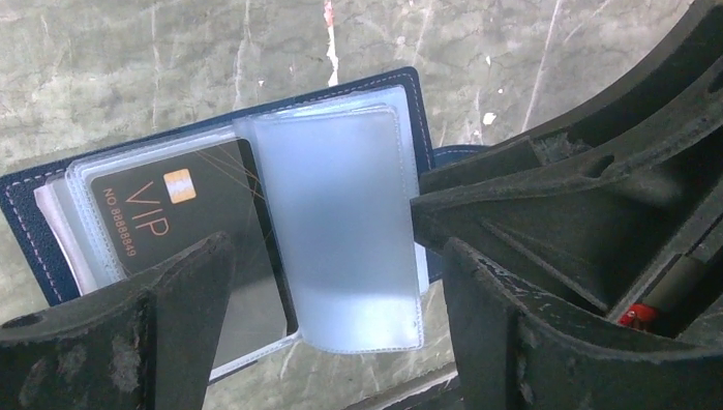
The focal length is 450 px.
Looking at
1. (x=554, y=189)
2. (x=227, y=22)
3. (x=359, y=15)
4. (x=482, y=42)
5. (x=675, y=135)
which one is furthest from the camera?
(x=482, y=42)

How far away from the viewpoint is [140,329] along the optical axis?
0.278 feet

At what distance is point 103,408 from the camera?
7.3 cm

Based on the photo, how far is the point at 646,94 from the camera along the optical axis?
0.14 metres

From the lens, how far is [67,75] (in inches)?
5.54

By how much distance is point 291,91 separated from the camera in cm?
17.7

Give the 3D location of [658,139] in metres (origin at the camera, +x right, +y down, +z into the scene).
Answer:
(0.073, -0.016, 0.109)

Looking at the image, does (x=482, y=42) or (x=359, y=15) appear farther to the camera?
(x=482, y=42)

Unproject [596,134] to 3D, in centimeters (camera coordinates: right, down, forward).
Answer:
(8.0, -2.4, 15.2)

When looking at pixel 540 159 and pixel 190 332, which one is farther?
pixel 540 159

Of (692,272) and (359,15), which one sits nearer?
(692,272)

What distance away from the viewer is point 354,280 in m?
0.17

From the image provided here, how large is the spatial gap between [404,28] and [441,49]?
2.2 cm

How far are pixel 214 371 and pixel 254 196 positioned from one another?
0.07 m

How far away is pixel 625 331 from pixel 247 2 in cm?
15.5

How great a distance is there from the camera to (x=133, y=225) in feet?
0.49

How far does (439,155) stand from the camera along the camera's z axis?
8.53 inches

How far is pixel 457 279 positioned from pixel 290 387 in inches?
4.74

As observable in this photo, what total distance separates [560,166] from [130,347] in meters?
0.12

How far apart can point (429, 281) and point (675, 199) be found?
12.2 centimetres

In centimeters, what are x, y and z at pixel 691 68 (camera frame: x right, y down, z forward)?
(9.8, -4.0, 13.2)

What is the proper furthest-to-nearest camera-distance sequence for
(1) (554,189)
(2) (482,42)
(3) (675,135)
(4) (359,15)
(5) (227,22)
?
(2) (482,42)
(4) (359,15)
(5) (227,22)
(1) (554,189)
(3) (675,135)

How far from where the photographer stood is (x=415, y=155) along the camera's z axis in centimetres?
19.9
